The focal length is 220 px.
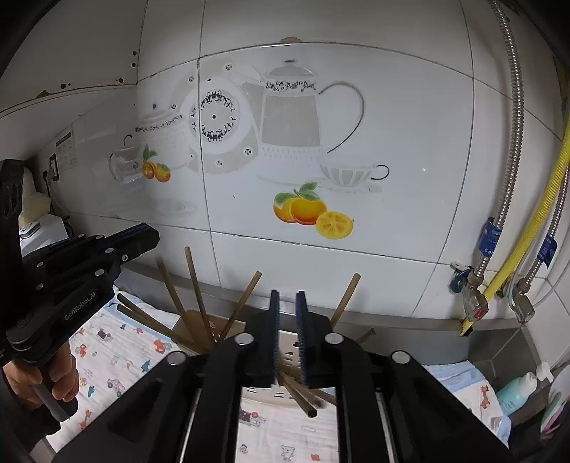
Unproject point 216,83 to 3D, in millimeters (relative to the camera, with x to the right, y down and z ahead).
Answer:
(-81, -190, 203)

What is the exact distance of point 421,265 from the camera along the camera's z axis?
257mm

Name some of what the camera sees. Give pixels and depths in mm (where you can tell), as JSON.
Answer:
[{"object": "teal bottle", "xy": [516, 390]}, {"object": "cream slotted utensil holder", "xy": [285, 343], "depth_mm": 268}, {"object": "patterned cloth", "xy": [107, 360]}, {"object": "steel ledge", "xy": [392, 317], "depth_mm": 308}]

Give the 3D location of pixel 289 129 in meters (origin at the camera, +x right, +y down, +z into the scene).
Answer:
(0.006, -0.124, 0.217)

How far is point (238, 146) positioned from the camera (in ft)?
0.79

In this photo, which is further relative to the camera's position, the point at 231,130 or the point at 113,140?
the point at 113,140

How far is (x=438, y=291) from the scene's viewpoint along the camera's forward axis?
0.883 feet

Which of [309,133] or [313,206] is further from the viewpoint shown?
[313,206]

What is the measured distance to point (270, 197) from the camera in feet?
0.87

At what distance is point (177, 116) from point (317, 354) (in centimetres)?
30.7

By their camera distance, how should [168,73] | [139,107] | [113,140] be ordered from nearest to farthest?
1. [168,73]
2. [139,107]
3. [113,140]

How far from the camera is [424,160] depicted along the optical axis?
194 millimetres

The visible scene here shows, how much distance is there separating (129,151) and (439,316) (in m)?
0.59

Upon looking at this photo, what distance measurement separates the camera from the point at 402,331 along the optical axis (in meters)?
0.29

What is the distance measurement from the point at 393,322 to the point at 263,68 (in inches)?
15.41

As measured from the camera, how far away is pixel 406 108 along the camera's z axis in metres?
0.17

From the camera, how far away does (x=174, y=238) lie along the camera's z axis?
34.4 centimetres

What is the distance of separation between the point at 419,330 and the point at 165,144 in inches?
18.92
